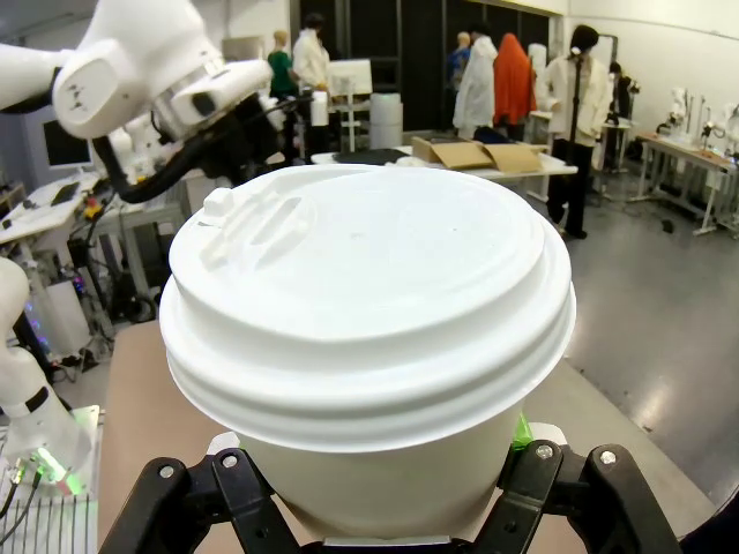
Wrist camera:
The camera's distance to the spot at pixel [177, 47] comes out to 0.31 metres.
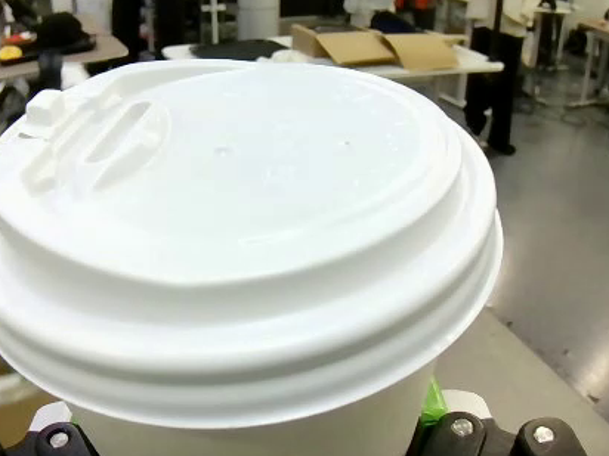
The camera's distance to the spot at pixel [494, 40] comes out to 2.75 metres.
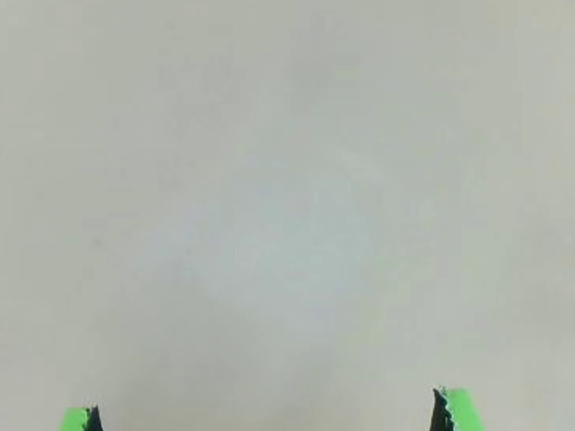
The camera's distance to the spot at pixel [392, 335] comes out to 0.35 metres.
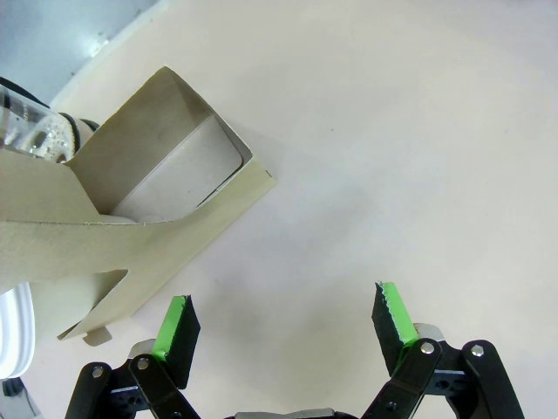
The camera's distance to the spot at pixel [520, 238] comes out to 0.22 metres.
